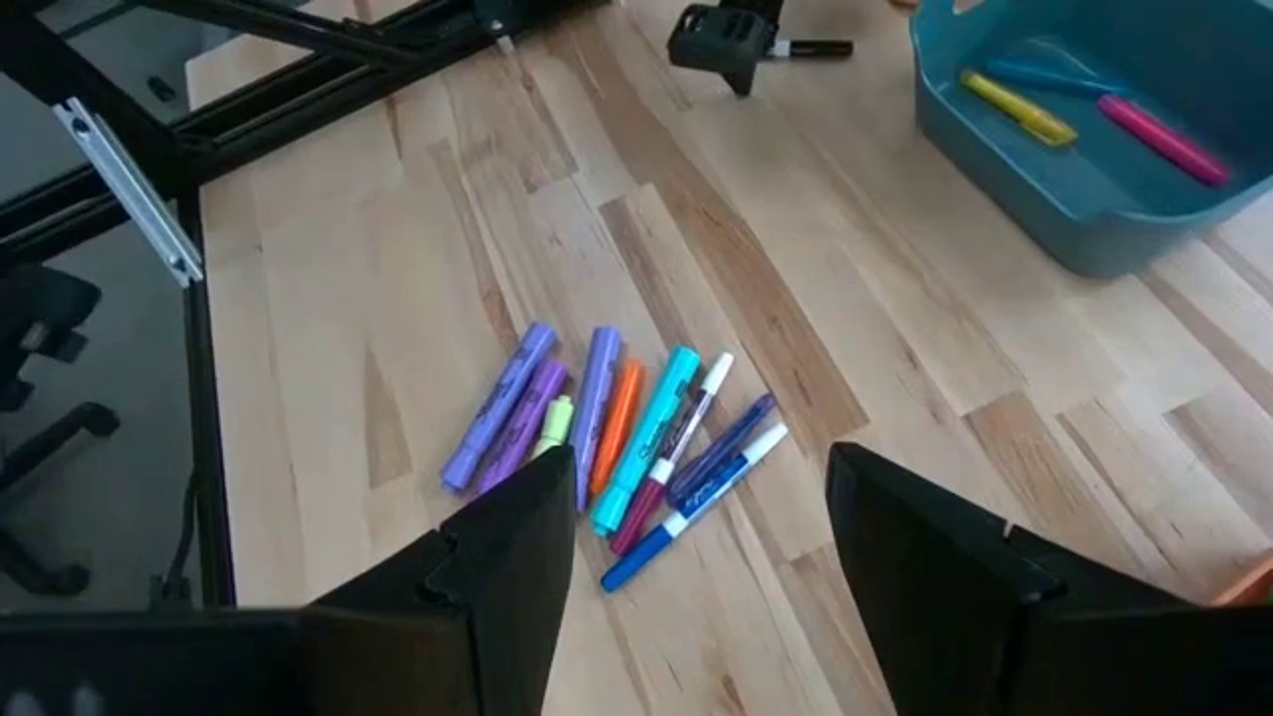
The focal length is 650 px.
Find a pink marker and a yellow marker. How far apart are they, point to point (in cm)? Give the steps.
Pink marker: pixel (1164, 140), depth ≈ 39.5 cm
Yellow marker: pixel (1055, 132), depth ≈ 41.3 cm
Offset across the image ≈ 5.7 cm
Depth offset = 41.3 − 39.5 = 1.8 cm
Straight-line distance = √(offset across the image² + depth offset²) = √(5.7² + 1.8²) = 6.0 cm
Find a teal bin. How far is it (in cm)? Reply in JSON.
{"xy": [1102, 195], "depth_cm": 39.9}
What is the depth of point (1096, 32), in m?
0.427
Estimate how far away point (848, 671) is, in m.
0.323
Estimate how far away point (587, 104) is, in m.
0.525
